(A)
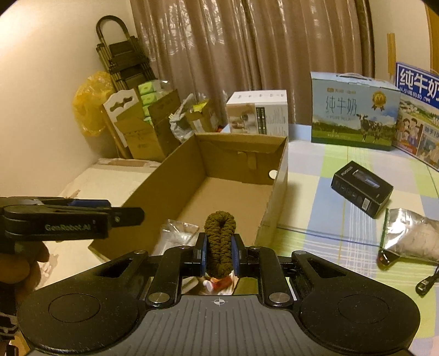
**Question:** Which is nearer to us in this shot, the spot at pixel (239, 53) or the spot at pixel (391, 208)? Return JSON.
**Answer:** {"value": "spot at pixel (391, 208)"}

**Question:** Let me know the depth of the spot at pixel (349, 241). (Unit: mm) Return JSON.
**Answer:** {"value_mm": 313}

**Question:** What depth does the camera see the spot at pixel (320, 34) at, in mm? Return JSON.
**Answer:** {"value_mm": 937}

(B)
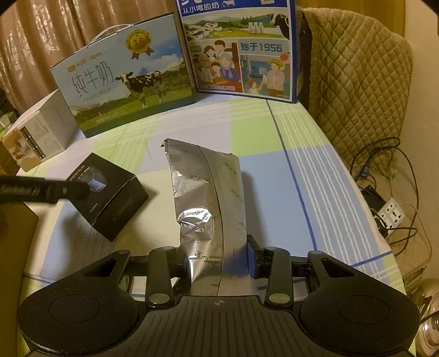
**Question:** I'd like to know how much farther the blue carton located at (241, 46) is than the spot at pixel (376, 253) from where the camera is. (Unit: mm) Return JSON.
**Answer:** {"value_mm": 144}

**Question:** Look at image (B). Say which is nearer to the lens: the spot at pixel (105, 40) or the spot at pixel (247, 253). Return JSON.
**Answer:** {"value": "spot at pixel (247, 253)"}

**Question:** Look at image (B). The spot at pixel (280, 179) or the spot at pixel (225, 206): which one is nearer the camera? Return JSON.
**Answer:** {"value": "spot at pixel (225, 206)"}

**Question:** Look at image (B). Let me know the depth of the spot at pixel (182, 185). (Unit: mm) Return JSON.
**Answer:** {"value_mm": 128}

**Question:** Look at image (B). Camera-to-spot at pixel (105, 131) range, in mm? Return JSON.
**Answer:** {"value_mm": 408}

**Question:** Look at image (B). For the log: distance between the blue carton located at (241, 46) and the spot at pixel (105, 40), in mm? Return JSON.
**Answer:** {"value_mm": 254}

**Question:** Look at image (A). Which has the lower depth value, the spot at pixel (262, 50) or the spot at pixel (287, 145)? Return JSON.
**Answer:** {"value": "spot at pixel (287, 145)"}

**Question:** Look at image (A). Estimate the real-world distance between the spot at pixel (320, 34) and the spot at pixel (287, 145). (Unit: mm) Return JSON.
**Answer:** {"value_mm": 1238}

